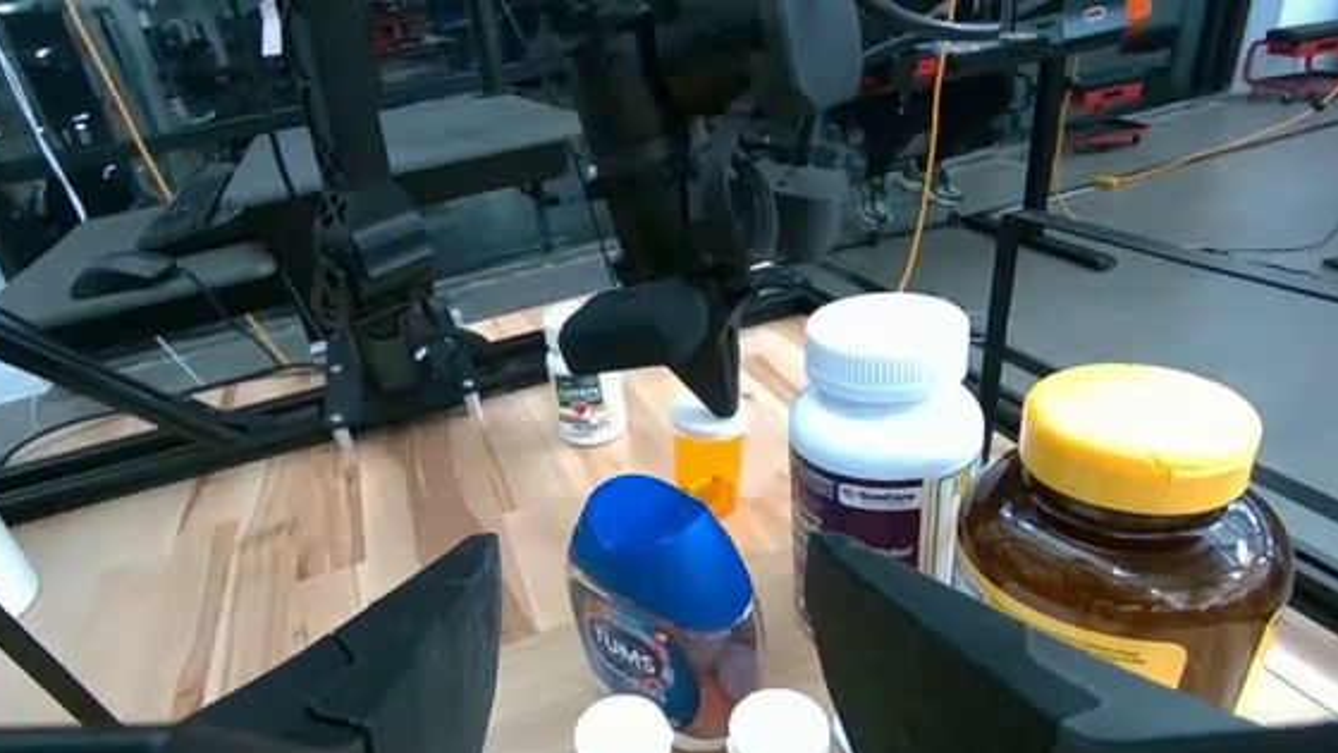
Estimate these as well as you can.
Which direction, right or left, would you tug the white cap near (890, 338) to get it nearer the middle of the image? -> left
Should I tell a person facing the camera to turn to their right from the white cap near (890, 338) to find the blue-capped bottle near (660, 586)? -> yes
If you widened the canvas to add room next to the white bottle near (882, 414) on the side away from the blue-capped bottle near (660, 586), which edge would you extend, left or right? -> right
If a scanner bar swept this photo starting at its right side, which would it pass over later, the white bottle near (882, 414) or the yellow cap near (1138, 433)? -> the white bottle
